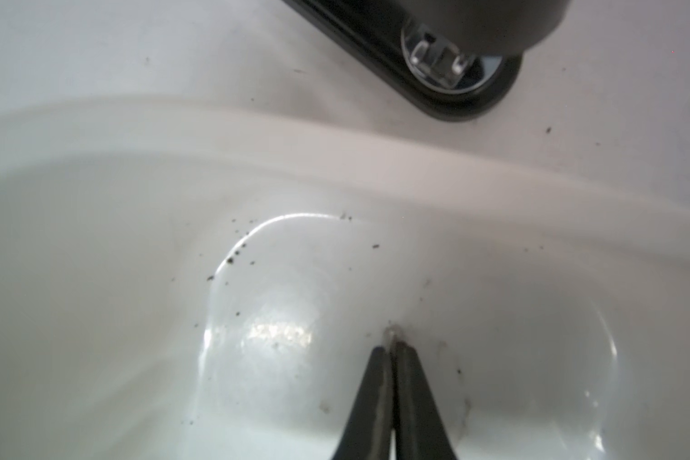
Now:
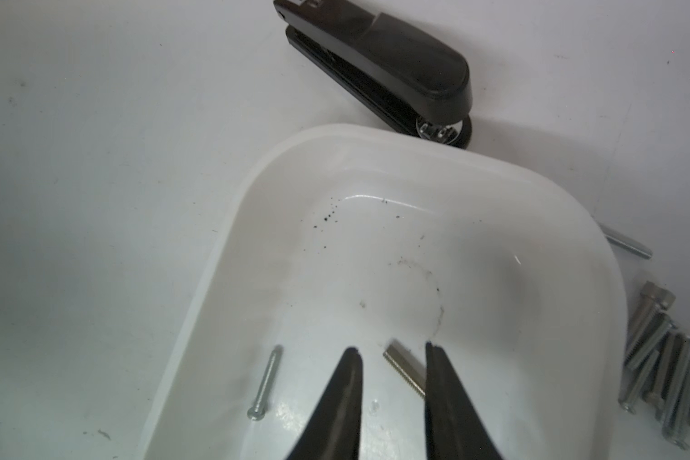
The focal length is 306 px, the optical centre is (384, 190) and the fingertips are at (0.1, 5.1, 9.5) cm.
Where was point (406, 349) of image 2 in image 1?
out of view
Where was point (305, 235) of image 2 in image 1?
[191, 300]
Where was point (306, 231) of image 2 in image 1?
[192, 291]
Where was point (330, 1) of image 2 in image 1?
out of view
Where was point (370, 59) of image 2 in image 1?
out of view
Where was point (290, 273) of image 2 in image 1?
[173, 377]
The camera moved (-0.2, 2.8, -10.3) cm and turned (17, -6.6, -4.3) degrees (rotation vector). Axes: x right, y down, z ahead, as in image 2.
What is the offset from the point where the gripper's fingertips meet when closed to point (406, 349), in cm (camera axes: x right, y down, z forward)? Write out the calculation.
Same point in image 1: out of view, so can't triangulate
Estimated depth ≈ 17.2 cm
Right of the camera ≈ 1.2 cm
Down from the camera ≈ 8.3 cm
From the fingertips = (right, down, depth) - fingertips = (1.2, 8.3, 17.2) - (0.1, 5.1, 9.5) = (1.1, 3.2, 7.7) cm
Is that point where the fingertips would close? no
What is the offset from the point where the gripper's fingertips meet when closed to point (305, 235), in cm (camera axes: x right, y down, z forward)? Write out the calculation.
Same point in image 1: (191, 300)
Lens distortion: small
Corrected for the turn = (191, 300) rotated by (-17, 6.6, 4.3) degrees = (200, 389)
Disparity in y = 389 - 235 = 154 px
Pixels from centre = 389 - 190 = 199 px
Depth = (focal length * move down - pixels from centre * move ahead) / disparity = (306 * 2.8 - 199 * (-10.3)) / 154 = (856.8 - (-2049.7)) / 154 = 2906.5 / 154 = 18.9 cm
Right of the camera ≈ -4.9 cm
Down from the camera ≈ 2.6 cm
From the fingertips = (right, down, depth) - fingertips = (-4.9, 2.6, 18.9) - (0.1, 5.1, 9.5) = (-5.0, -2.5, 9.4) cm
Is that point where the fingertips would close? no
